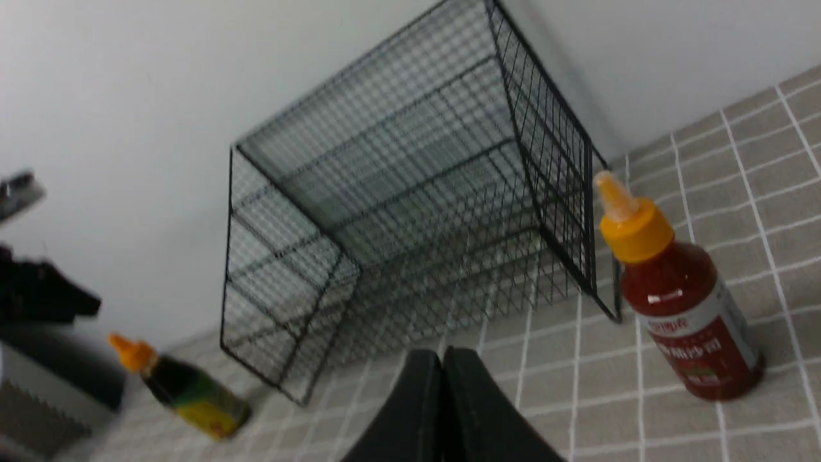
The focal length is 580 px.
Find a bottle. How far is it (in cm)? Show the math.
Pixel: (677, 294)
Endpoints: (634, 308), (710, 258)
Apparent span = √((710 - 634)² + (308 - 258)²) = 91 px
Real span ≈ 4.8 cm
Distance from the camera = focal length · real span / apparent span = 580 · 4.8 / 91 = 30.6 cm
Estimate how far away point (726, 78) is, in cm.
54.9
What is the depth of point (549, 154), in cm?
58.3
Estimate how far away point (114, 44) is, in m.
0.641
